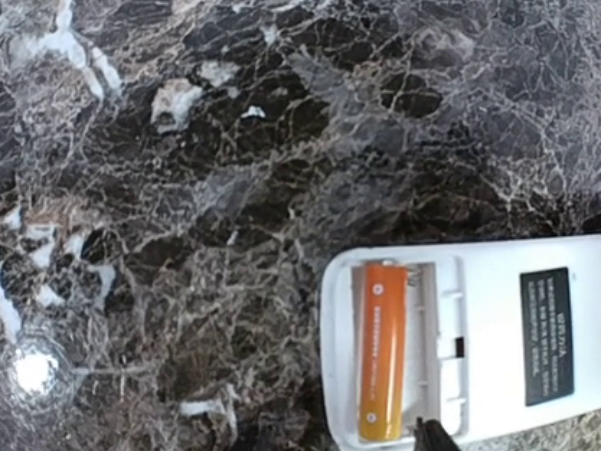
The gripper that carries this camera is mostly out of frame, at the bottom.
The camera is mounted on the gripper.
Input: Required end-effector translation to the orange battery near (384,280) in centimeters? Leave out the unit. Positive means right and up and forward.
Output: [1.0, 1.9, 3.4]
